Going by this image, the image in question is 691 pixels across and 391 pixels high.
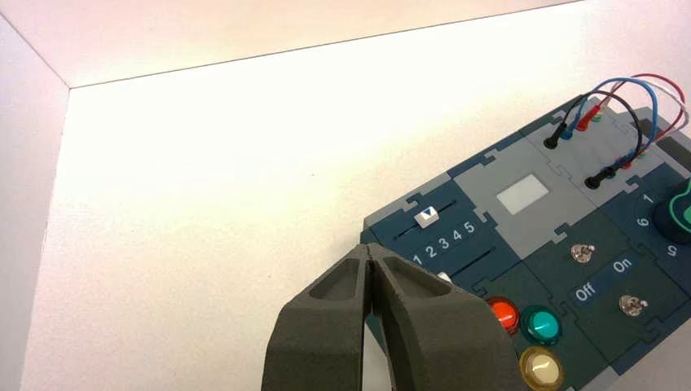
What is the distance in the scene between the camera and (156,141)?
1.567 feet

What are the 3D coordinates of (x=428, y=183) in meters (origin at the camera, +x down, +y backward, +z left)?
(-0.015, -0.350, -0.083)

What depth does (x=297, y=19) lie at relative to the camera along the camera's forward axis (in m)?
0.514

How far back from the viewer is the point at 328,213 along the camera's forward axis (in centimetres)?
42.1

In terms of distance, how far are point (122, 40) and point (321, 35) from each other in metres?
0.280

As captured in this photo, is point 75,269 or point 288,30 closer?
point 75,269

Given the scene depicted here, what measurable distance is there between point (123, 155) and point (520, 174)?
48.8 cm

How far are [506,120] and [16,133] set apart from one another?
2.006 ft

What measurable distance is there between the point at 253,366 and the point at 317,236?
0.489ft

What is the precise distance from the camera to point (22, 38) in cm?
46.1

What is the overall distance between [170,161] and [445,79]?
394 millimetres

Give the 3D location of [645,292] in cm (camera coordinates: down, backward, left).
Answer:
(8.1, -30.0, -25.9)

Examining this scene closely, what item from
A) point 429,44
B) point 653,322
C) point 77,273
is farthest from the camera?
point 429,44

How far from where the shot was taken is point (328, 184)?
1.437 feet

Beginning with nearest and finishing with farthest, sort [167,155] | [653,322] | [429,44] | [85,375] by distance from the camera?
1. [653,322]
2. [85,375]
3. [167,155]
4. [429,44]

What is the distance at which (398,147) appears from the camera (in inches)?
18.02

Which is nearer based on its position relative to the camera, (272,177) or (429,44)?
(272,177)

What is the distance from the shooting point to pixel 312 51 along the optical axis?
54.6 cm

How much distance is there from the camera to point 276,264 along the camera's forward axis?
394 millimetres

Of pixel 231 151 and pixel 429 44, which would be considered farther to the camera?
pixel 429 44

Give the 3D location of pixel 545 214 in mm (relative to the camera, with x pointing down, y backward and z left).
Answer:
(15, -334, -191)

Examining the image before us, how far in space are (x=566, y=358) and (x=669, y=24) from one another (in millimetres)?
575

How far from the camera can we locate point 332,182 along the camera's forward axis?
1.442ft
